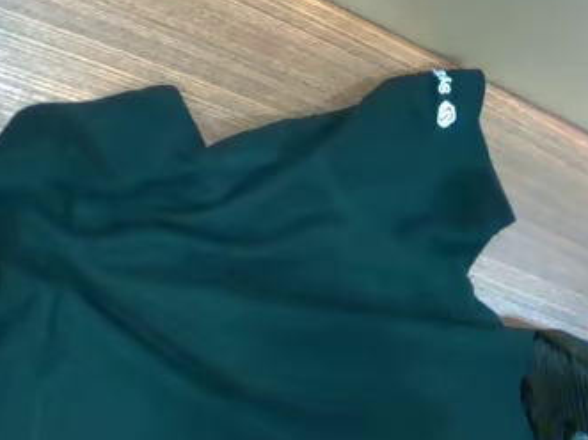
[request] What's the fingertip-to-target distance if the target is the fabric located at (249, 314) in cm?
[reply] 28.1 centimetres
